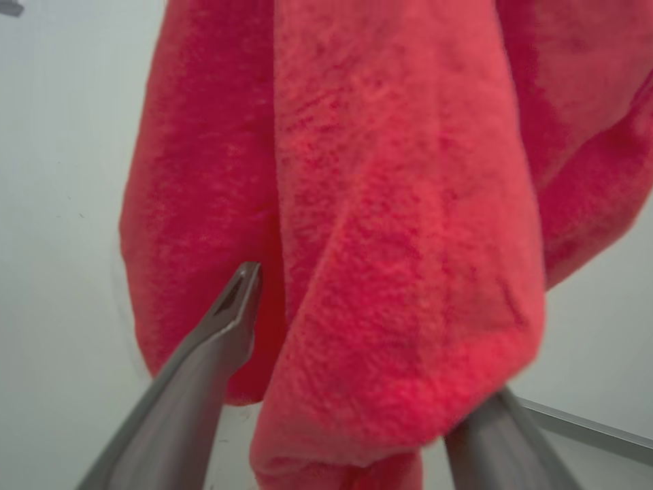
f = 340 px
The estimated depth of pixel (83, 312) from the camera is 18.6 inches.
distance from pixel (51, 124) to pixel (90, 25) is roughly 5.5 inches
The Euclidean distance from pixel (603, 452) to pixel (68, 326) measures 36.9 inches.
